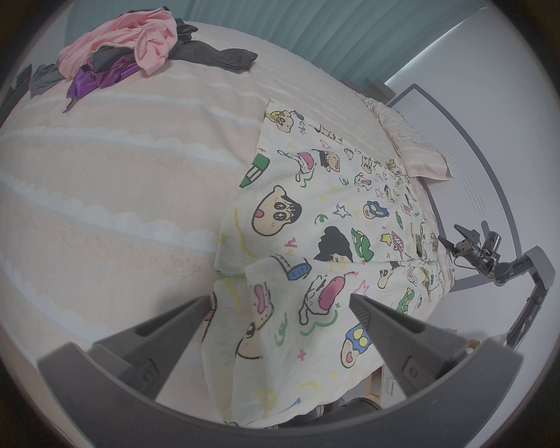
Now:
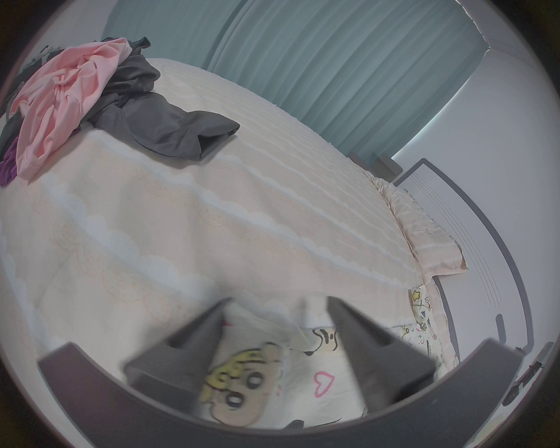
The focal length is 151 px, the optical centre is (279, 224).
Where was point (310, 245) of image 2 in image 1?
[309, 106]
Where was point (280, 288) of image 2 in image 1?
[298, 111]
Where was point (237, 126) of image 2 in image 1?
[256, 56]
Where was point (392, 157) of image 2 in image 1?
[385, 83]
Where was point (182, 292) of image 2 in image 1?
[264, 100]
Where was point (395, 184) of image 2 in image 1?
[388, 105]
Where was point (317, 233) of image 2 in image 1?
[312, 104]
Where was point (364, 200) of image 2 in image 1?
[350, 107]
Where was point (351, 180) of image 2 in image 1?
[339, 94]
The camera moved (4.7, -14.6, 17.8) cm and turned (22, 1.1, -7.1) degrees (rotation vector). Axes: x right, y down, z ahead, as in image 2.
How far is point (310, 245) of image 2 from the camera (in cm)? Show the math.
In image 1: (309, 106)
Lens distortion: too large to triangulate
Depth by eye ≈ 16.5 cm
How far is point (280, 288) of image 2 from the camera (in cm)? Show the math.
In image 1: (298, 111)
Lens distortion: too large to triangulate
Depth by eye ≈ 11.3 cm
